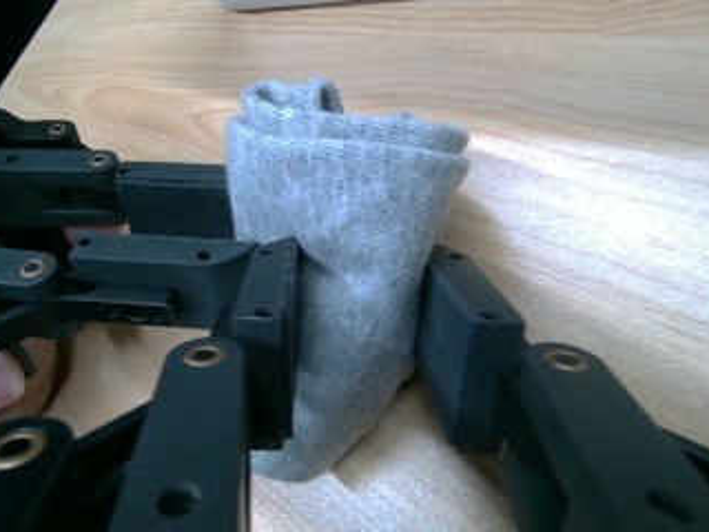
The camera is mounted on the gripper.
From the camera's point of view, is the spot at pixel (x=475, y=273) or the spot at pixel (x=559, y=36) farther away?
the spot at pixel (x=559, y=36)
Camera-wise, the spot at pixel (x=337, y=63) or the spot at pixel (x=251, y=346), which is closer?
the spot at pixel (x=251, y=346)
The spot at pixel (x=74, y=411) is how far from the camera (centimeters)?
approximately 16.7 cm
